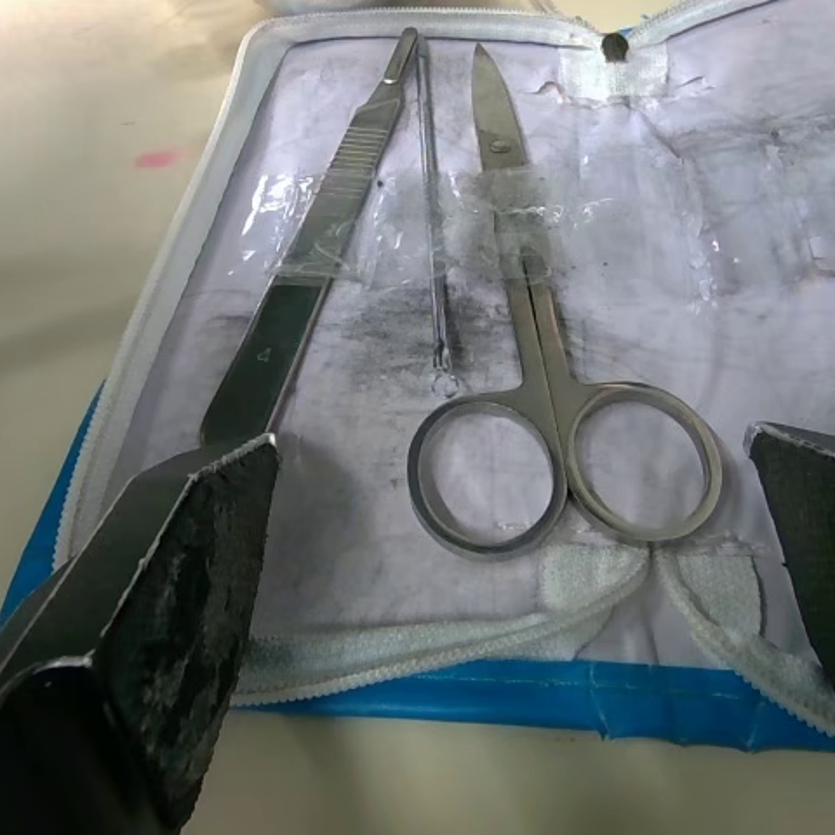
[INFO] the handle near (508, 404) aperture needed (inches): 1
